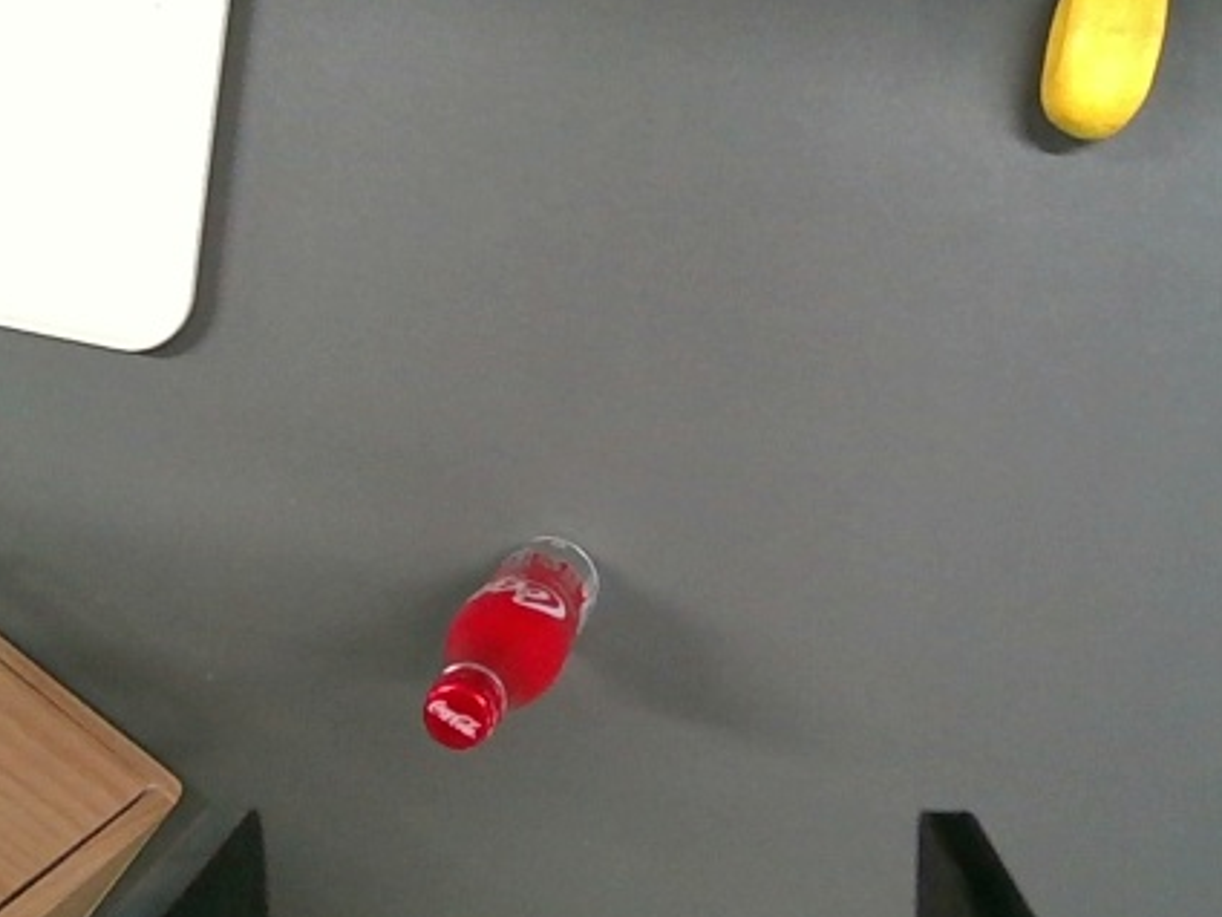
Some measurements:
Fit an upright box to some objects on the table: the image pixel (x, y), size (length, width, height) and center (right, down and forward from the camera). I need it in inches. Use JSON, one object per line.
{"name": "red soda bottle", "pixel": [508, 644], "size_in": [1.9, 1.6, 7.4], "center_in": [-1.5, 2.8, 20.1]}

